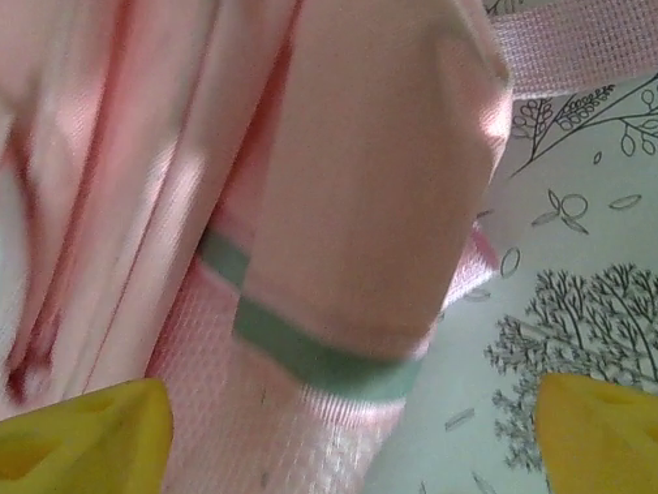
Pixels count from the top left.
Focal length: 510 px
Can you see if the pink strap is left of the fingertips?
A) No
B) Yes
Answer:
A)
Distance the end effector must still advance to draw level with the pink strap?
A) 27 mm
B) 55 mm
Answer:
B)
How much up-down offset separates the pink strap from the TCP's approach line in the tool frame?
A) up by 62 mm
B) down by 62 mm
Answer:
A)
